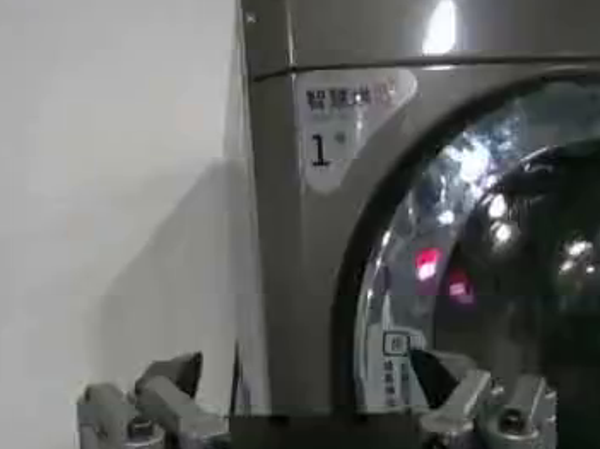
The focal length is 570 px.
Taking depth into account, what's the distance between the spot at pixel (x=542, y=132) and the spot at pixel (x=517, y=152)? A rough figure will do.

3cm

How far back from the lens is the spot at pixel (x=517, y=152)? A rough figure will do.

53cm

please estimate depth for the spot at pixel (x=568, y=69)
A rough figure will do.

55cm

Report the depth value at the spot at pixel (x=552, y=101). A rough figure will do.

53cm

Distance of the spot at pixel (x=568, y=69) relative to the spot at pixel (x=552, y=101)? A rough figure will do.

4cm

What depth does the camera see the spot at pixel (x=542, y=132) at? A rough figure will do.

53cm

